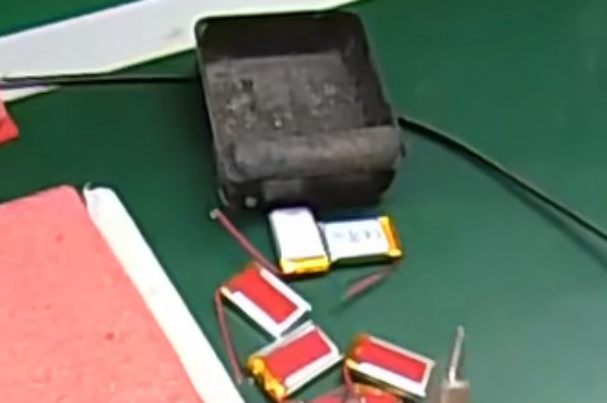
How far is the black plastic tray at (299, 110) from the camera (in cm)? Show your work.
Edges: (206, 112), (394, 112)
Real size ≈ 8.3 cm
Size in pixels = 394 - 206 = 188 px
Focal length ≈ 1090 px
Depth = focal length × real size / size in pixels = 1090 × 8.3 / 188 = 48.1 cm
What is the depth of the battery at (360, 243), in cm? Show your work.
Edges: (325, 245), (398, 236)
Real size ≈ 3.0 cm
Size in pixels = √((398 - 325)² + (245 - 236)²) = 74 px
Depth = focal length × real size / size in pixels = 1090 × 3.0 / 74 = 44.2 cm
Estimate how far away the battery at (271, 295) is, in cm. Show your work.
Edges: (236, 273), (296, 325)
Real size ≈ 3.1 cm
Size in pixels = √((296 - 236)² + (325 - 273)²) = 79 px
Depth = focal length × real size / size in pixels = 1090 × 3.1 / 79 = 42.8 cm
